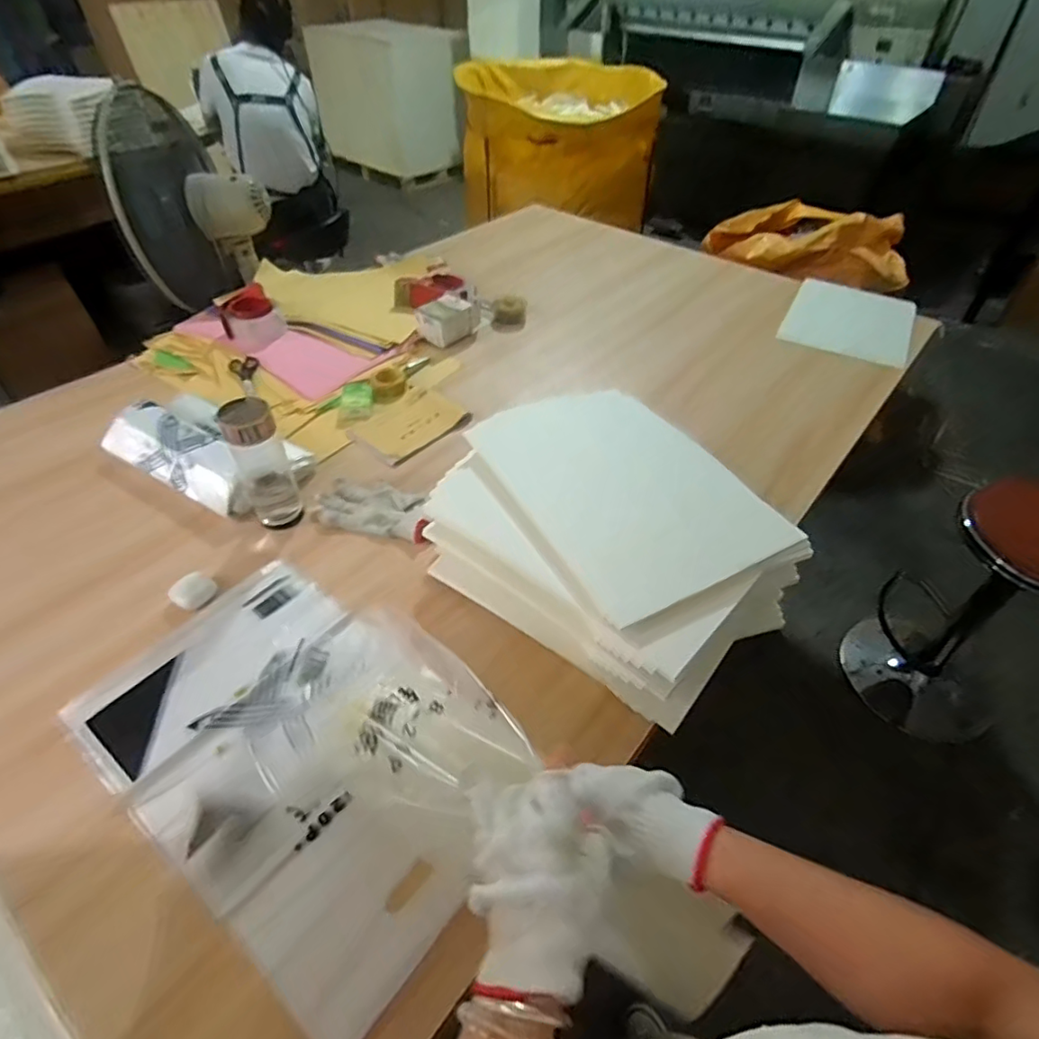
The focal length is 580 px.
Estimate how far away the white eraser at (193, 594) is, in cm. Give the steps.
Edges: (173, 605), (213, 578)
Actual span ≈ 6.1 cm
Span in the image = √((213 - 173)² + (605 - 578)²) = 48 px
Depth = focal length · actual span / span in the image = 580 · 6.1 / 48 = 73.7 cm
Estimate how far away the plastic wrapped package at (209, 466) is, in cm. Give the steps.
Edges: (141, 402), (303, 481)
Actual span ≈ 28.8 cm
Span in the image = √((303 - 141)² + (481 - 402)²) = 180 px
Depth = focal length · actual span / span in the image = 580 · 28.8 / 180 = 92.8 cm
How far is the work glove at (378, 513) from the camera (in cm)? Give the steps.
Edges: (316, 502), (429, 521)
Actual span ≈ 17.0 cm
Span in the image = √((429 - 316)² + (521 - 502)²) = 115 px
Depth = focal length · actual span / span in the image = 580 · 17.0 / 115 = 85.7 cm
